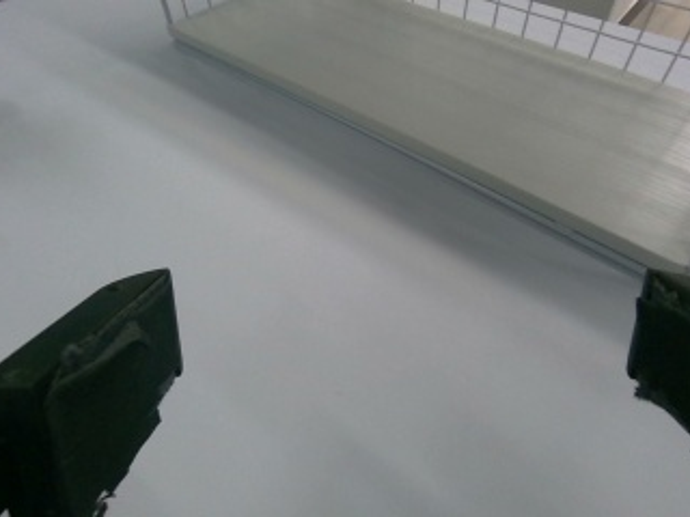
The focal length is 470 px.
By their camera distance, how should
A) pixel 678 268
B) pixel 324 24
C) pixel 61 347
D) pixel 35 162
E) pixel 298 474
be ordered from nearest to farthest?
1. pixel 61 347
2. pixel 298 474
3. pixel 678 268
4. pixel 35 162
5. pixel 324 24

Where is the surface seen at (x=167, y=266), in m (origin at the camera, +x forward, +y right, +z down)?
(0.238, -0.089, 0.004)

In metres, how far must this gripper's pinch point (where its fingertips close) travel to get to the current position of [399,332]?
0.100

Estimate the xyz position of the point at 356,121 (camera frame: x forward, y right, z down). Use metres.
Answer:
(0.289, 0.008, -0.085)

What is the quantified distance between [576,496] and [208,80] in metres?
0.335

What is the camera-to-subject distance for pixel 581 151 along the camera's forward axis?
0.837ft

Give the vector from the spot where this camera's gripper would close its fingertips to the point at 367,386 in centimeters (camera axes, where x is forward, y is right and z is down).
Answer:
(8.0, -0.3, 4.6)

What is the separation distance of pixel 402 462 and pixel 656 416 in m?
0.101

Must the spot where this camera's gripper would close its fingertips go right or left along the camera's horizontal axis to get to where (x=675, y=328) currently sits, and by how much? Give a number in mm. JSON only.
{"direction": "right", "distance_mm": 42}

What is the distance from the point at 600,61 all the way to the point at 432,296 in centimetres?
23.9

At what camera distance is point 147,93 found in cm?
33.7

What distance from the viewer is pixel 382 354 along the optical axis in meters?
0.201

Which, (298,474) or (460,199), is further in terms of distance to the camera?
(460,199)

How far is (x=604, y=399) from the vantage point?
0.183 m

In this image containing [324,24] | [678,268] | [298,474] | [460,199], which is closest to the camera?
[298,474]

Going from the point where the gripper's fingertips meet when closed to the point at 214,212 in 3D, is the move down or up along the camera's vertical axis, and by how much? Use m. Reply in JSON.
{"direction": "up", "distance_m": 0.032}

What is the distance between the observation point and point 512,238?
0.781 ft

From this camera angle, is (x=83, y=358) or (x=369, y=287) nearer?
(x=83, y=358)

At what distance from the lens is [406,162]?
0.278 metres

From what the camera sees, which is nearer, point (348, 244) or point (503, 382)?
point (503, 382)

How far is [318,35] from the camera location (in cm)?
35.4

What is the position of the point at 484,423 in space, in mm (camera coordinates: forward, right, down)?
(180, 54, 64)

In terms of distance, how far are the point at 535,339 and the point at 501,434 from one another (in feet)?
0.152

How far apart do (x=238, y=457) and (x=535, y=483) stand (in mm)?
110

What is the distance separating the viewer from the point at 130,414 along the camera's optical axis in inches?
2.89

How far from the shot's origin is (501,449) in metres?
0.174

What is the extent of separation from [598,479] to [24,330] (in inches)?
9.77
